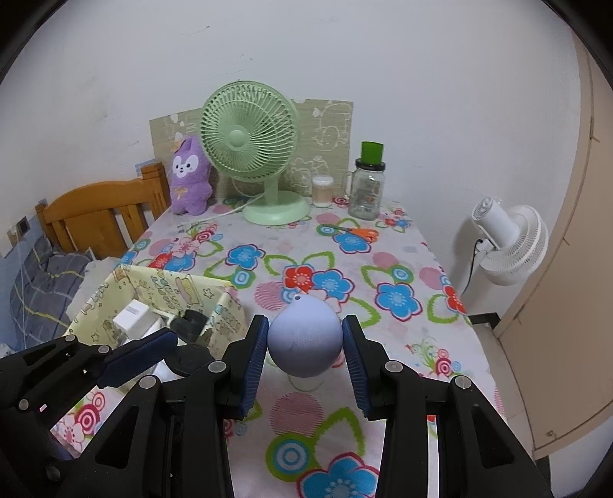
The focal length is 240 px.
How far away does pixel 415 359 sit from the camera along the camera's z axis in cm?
27.0

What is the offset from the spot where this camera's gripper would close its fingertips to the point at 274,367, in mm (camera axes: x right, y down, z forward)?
(-38, 93, 140)

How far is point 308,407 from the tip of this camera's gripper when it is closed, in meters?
0.16

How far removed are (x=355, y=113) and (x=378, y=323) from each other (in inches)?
20.62

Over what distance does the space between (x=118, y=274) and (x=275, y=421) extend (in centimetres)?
28.6

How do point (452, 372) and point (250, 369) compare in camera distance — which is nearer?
point (250, 369)

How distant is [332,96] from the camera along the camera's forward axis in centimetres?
49.8

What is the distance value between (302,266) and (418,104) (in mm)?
548

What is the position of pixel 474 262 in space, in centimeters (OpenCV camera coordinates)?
(55.4, 0.1, 62.4)

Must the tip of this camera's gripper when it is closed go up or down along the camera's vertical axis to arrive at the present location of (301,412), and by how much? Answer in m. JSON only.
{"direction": "down", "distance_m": 0.129}

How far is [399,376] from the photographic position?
0.07 meters

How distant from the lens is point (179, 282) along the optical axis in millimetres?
258

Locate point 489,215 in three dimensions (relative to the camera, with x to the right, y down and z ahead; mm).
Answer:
(526, -133, 508)

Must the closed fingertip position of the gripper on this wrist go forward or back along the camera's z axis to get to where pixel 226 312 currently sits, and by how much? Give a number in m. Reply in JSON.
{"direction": "forward", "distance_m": 0.101}

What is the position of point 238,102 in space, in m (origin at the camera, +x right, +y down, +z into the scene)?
(-0.119, -0.290, 0.345)

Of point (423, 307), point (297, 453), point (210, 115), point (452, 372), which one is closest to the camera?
point (297, 453)

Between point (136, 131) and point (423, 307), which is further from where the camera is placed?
point (136, 131)

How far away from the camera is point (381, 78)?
1.483 ft

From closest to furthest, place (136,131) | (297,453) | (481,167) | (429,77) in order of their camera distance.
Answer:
(297,453) → (429,77) → (136,131) → (481,167)

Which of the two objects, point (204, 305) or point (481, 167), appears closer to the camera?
point (204, 305)

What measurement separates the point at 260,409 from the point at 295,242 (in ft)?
1.09

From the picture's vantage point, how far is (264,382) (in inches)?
9.92

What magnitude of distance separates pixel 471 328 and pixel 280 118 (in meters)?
0.48

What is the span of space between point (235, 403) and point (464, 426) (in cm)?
7.2

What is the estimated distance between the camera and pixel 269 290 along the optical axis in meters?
0.37

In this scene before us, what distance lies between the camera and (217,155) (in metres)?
0.42

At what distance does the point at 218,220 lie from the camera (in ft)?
1.84
